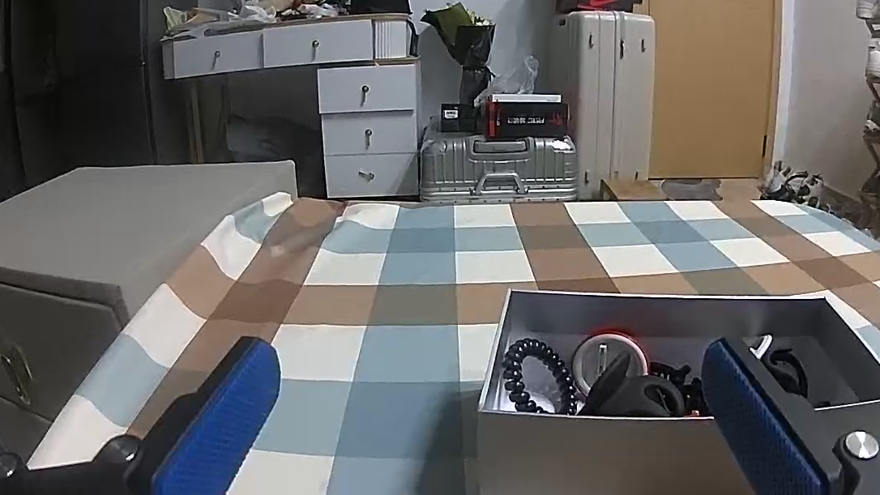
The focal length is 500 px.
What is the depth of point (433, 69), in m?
2.001
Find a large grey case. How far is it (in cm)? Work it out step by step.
Location: (463, 168)
Opposite edges: (419, 164), (577, 170)
Size in the image = √((577 - 419)² + (170 - 164)²) = 158 px
Real size ≈ 47.7 cm
Distance = focal length · real size / size in the image = 500 · 47.7 / 158 = 150.9 cm
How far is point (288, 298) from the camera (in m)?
0.364
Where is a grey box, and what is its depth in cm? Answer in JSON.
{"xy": [544, 468], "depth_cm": 16.9}
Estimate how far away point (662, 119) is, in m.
2.236
